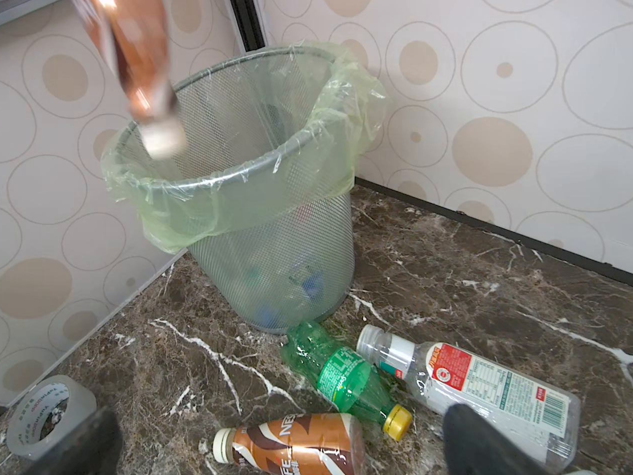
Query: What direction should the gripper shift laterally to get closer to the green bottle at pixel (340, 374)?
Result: Right
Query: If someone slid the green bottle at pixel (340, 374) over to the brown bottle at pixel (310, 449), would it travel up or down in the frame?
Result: Down
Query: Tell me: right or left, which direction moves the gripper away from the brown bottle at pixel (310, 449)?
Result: Left
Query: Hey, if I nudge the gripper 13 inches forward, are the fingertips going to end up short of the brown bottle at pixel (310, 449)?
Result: No
